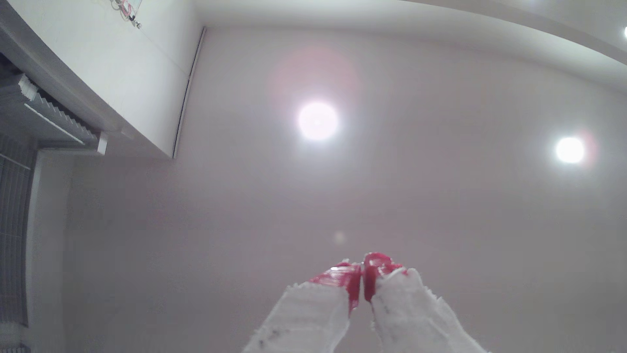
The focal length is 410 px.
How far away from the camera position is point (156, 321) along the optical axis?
988 millimetres

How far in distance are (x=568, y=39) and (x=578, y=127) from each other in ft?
1.04

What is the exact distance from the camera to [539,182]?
108.5 cm

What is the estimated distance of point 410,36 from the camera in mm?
1183

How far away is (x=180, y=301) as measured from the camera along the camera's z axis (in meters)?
1.00

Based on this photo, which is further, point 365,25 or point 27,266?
point 365,25

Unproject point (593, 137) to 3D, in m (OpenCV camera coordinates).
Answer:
(0.945, -0.169, 1.129)

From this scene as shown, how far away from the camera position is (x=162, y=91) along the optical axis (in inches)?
37.51

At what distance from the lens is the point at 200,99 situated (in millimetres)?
1142

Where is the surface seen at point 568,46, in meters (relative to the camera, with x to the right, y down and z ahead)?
(0.806, -0.469, 1.045)

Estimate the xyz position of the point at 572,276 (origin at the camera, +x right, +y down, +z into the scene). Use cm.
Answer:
(76.5, 28.9, 101.4)

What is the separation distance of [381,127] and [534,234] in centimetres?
56.0

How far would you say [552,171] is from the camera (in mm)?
1095

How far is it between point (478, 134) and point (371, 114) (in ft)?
1.07

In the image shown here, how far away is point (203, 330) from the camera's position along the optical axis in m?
0.99

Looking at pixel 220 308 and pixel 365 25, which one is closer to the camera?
pixel 220 308

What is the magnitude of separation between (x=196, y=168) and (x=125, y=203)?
254mm

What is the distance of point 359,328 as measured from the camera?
986 millimetres

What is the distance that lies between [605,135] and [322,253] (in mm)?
1105

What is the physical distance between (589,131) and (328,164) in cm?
94.1

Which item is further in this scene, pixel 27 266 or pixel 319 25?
pixel 319 25
